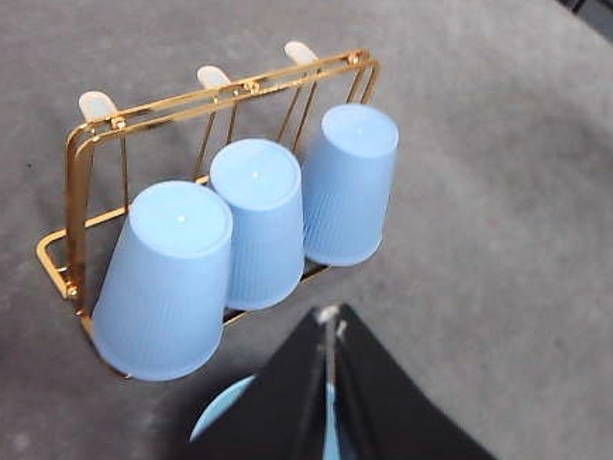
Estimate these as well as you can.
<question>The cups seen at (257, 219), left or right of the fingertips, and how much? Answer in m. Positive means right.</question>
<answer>-0.046</answer>
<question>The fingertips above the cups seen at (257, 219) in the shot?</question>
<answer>No.</answer>
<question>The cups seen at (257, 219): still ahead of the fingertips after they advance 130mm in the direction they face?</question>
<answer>Yes.</answer>
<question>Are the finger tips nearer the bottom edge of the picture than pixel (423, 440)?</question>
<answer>No.</answer>
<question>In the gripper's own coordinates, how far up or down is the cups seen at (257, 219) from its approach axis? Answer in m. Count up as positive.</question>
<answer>-0.094</answer>
